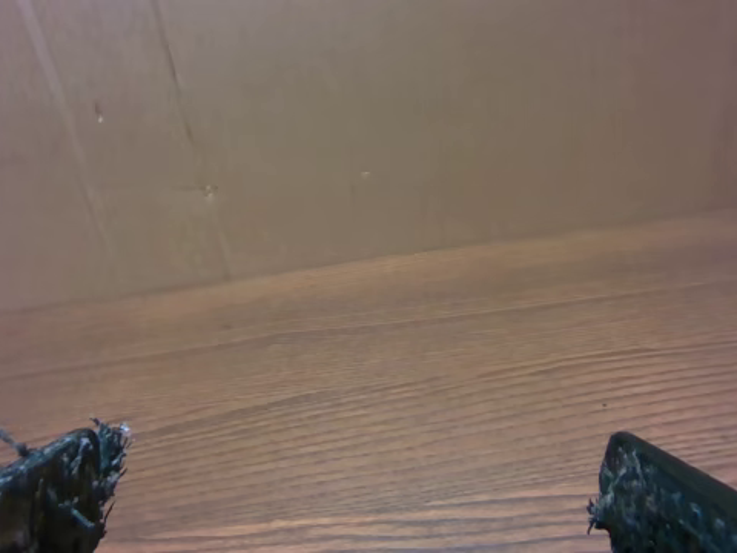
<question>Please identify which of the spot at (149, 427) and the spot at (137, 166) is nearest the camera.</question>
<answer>spot at (149, 427)</answer>
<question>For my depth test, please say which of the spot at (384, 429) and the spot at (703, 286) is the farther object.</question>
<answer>spot at (703, 286)</answer>
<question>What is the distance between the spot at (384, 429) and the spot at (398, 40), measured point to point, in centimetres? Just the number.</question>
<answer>40.8</answer>
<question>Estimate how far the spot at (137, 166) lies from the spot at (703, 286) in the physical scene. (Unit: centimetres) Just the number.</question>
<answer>61.9</answer>
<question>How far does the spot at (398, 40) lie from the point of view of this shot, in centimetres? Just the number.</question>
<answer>53.9</answer>
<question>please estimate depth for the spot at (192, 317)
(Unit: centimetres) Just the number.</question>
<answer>56.8</answer>
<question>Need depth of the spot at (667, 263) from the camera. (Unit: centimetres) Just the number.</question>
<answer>52.3</answer>
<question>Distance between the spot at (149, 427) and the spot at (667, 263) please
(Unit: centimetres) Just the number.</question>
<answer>52.4</answer>
